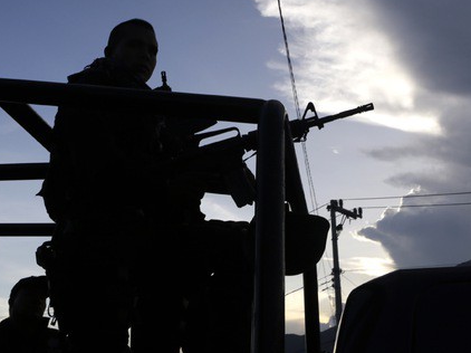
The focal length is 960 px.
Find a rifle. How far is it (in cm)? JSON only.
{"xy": [232, 152], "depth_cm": 418.9}
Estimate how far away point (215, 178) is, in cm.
421.0
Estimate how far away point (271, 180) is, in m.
3.231
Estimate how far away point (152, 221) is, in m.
4.119
